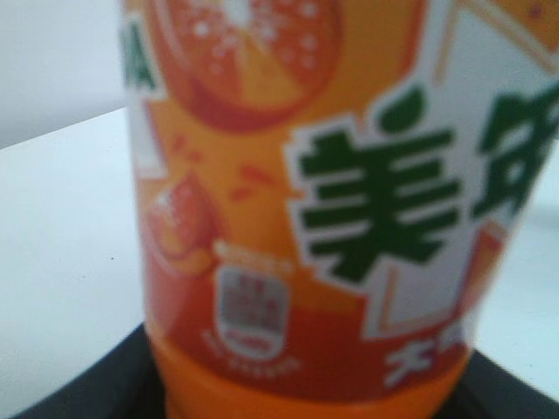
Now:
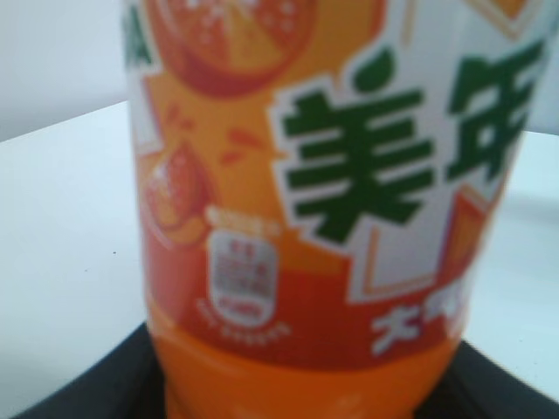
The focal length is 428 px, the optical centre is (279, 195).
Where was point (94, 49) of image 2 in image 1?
[92, 56]
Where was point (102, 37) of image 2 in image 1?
[99, 45]
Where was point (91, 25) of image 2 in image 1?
[88, 33]
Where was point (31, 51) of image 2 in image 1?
[28, 58]
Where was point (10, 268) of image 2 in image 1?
[7, 275]
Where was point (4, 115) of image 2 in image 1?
[2, 122]
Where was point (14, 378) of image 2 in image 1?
[12, 385]
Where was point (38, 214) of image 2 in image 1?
[36, 221]
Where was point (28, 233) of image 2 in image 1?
[25, 240]
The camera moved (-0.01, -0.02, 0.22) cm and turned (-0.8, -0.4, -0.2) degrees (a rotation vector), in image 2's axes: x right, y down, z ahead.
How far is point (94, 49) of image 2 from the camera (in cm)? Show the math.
Match in image 1: (92, 56)
Lens distortion: small
Corrected for the turn = (92, 56) rotated by (0.8, 0.4, 0.2) degrees = (95, 49)
Shift in x = 95 - 94 = 1 px, too small to triangulate
Depth by eye ≈ 63.9 cm
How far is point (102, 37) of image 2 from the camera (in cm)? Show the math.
Match in image 1: (99, 45)
Lens distortion: small
Corrected for the turn = (99, 45) rotated by (0.8, 0.4, 0.2) degrees = (102, 38)
Shift in y = 38 - 37 = 1 px, too small to triangulate
Depth by eye ≈ 64.4 cm
